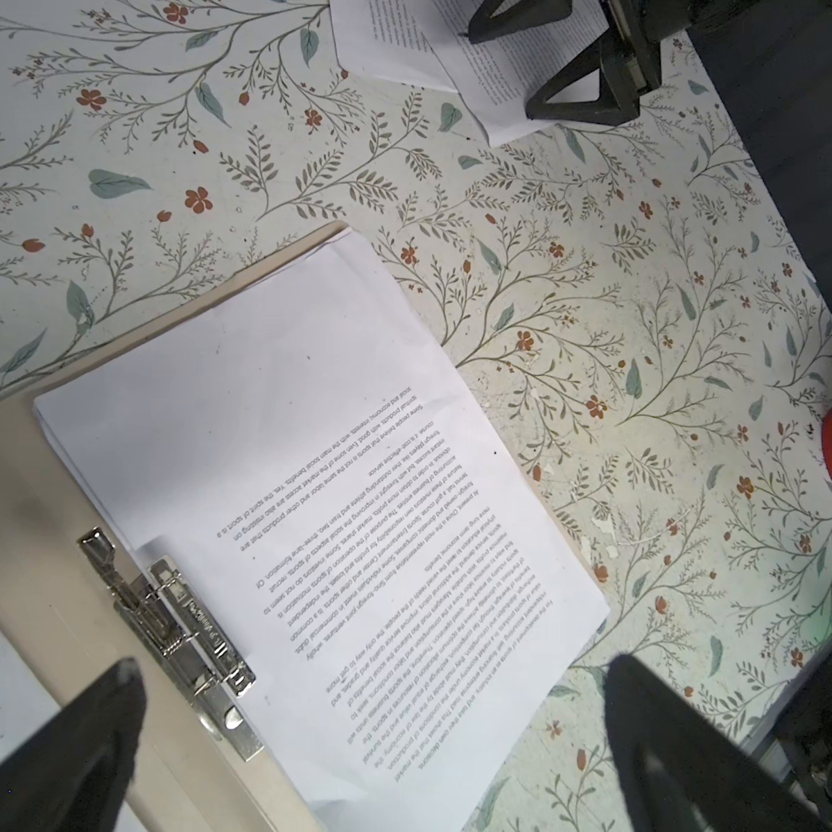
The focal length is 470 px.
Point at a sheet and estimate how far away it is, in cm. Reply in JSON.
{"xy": [301, 457], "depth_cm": 27.1}
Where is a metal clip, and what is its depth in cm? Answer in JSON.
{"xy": [158, 604], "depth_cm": 22.5}
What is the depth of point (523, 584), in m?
0.304
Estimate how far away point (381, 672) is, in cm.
26.0
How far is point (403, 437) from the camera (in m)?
0.297
